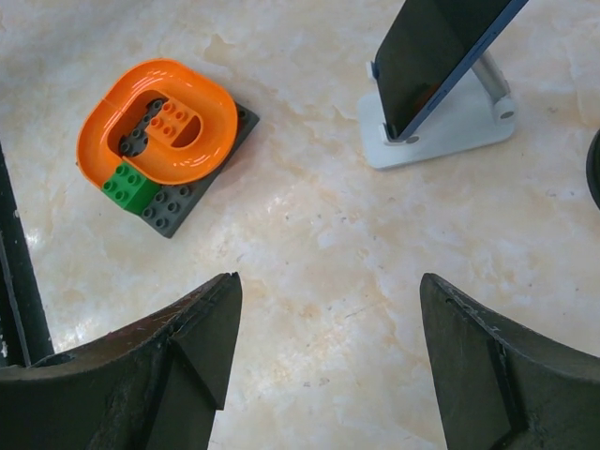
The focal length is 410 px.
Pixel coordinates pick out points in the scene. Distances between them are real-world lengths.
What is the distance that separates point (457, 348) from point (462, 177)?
214mm

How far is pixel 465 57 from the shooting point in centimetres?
18.9

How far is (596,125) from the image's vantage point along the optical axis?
0.881 ft

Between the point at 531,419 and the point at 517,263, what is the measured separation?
0.23 metres

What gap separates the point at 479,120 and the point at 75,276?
35.9 centimetres

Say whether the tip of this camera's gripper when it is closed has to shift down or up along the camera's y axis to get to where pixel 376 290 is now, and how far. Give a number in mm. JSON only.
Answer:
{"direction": "down", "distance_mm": 25}

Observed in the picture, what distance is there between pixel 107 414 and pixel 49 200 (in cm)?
39.7

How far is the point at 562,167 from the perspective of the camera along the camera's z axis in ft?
0.88

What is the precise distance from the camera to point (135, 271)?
0.35 metres

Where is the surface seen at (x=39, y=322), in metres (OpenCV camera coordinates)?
(-0.225, 0.085, 0.372)

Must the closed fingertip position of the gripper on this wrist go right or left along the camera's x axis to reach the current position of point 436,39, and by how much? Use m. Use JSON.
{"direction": "right", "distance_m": 0.062}

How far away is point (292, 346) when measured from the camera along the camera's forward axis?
0.964 ft

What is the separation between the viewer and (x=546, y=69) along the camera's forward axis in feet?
0.95

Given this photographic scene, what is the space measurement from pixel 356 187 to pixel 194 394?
23.1 cm

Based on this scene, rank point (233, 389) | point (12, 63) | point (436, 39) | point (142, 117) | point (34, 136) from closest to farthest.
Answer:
point (436, 39), point (233, 389), point (142, 117), point (34, 136), point (12, 63)

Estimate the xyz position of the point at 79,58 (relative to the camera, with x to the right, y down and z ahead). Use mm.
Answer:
(-230, -174, 446)

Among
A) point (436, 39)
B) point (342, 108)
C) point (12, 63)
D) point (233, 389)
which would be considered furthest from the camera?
point (12, 63)

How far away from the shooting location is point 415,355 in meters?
0.27

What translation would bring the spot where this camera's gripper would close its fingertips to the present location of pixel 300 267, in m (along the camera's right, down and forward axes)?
(-0.009, 0.011, 0.160)

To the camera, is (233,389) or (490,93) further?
(233,389)

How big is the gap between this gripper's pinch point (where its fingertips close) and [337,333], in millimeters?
150

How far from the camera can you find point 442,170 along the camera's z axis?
0.29 meters

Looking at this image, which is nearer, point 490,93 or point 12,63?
point 490,93

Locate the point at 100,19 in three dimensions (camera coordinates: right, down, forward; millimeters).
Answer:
(-211, -220, 453)

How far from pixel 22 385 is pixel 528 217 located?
289 mm

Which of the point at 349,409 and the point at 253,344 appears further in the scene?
the point at 253,344

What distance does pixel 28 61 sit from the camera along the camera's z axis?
0.47m
